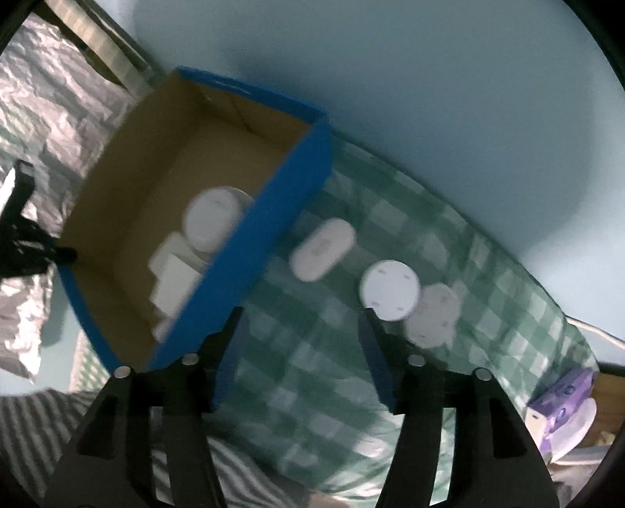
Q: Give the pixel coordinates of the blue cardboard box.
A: 250,250
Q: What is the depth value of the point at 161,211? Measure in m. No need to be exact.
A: The point at 161,211 sits about 0.29 m away.
